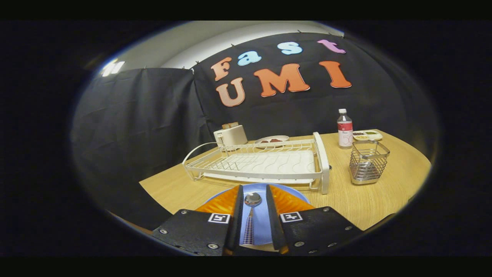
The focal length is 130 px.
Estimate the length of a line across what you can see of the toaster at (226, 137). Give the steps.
Actual span ~ 18.8 cm
Edge pixels: (215, 140), (245, 133)
Apparent span = sqrt((245 - 215)**2 + (140 - 133)**2) = 31 px
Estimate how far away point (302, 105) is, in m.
0.768
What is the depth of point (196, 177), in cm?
43.3
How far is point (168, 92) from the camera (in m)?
0.911
